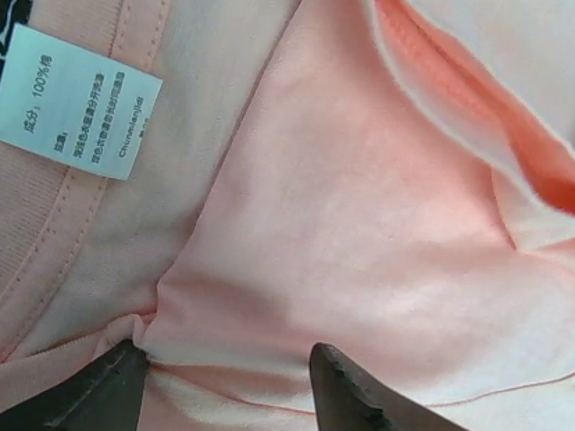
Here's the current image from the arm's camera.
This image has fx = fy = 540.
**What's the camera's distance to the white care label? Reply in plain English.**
It's about 123 mm away.

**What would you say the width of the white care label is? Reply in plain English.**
About 34 mm, judging by the image.

